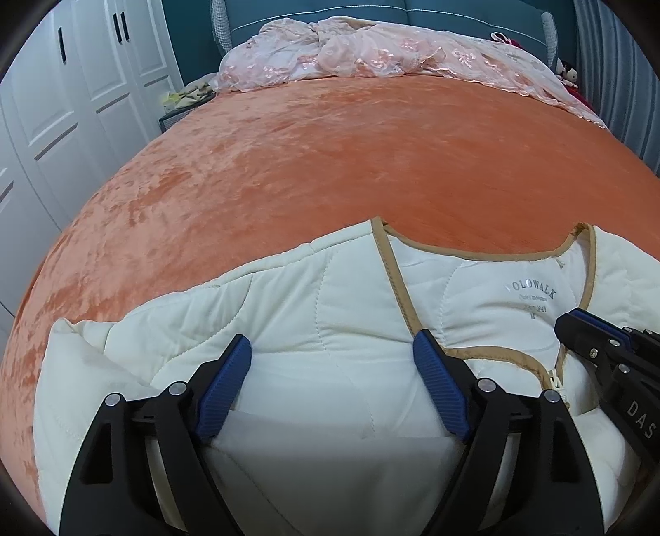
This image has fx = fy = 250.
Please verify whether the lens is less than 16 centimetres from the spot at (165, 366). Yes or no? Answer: Yes.
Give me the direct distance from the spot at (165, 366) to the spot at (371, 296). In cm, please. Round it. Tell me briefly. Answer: Looks like 11 centimetres.
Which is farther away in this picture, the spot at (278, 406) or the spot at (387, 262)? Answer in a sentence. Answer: It would be the spot at (387, 262).
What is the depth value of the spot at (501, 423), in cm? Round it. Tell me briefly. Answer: Maybe 5 centimetres.
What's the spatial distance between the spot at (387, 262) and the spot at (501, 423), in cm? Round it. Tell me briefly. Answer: Around 9 centimetres.
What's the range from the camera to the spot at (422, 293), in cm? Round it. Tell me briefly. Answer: About 12 centimetres from the camera.
